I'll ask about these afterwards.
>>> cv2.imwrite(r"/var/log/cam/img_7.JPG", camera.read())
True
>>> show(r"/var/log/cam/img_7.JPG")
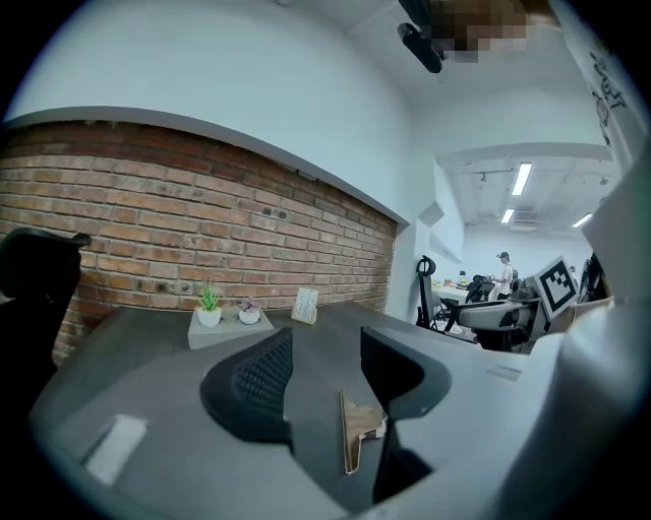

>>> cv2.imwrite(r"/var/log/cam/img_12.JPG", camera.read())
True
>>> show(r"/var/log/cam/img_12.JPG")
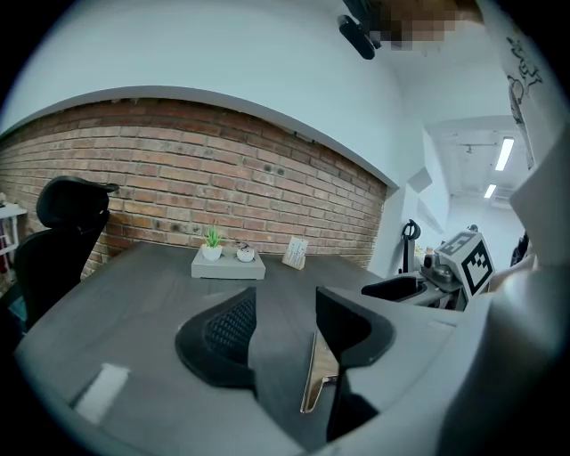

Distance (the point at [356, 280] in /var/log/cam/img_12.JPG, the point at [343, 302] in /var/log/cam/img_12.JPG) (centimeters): 63
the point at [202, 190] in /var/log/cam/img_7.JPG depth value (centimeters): 46
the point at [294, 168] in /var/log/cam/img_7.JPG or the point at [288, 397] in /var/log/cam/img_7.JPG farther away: point at [294, 168] in /var/log/cam/img_7.JPG
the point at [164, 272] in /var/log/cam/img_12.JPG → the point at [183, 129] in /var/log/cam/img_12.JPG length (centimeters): 60
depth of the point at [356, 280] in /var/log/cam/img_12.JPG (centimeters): 57
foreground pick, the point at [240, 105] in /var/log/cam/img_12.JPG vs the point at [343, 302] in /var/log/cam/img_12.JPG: point at [343, 302] in /var/log/cam/img_12.JPG
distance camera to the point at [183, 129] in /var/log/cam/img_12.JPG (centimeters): 44
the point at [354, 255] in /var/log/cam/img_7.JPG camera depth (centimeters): 99
